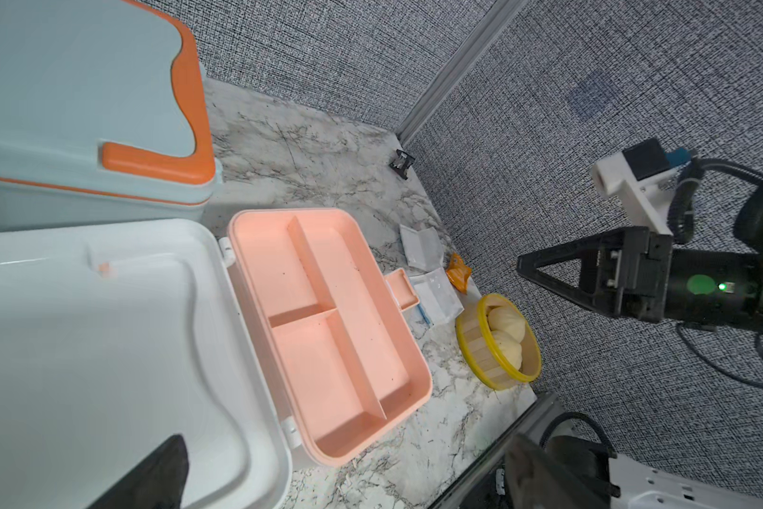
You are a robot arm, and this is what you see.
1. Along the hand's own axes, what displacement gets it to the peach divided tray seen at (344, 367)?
4 mm to the right, 117 mm down, 158 mm forward
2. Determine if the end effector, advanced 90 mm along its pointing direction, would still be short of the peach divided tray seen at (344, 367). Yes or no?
yes
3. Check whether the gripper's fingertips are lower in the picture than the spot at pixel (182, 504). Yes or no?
no
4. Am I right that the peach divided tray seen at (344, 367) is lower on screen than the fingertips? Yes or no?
no
